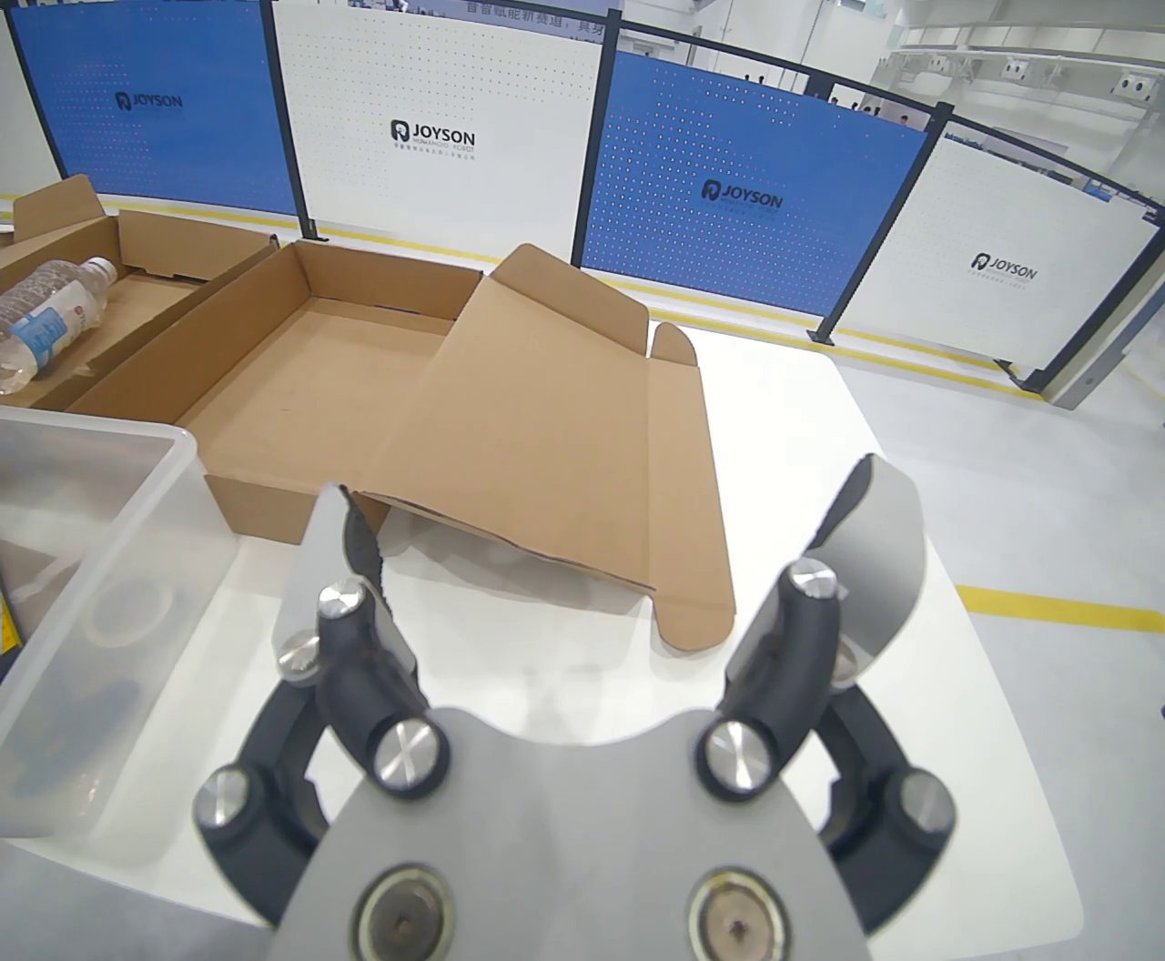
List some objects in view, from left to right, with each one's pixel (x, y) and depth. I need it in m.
- white partition panel: [450, 134], 1.998 m
- open brown cardboard box: [526, 405], 0.363 m
- blue partition panel: [705, 181], 2.030 m
- white partition panel: [988, 255], 2.048 m

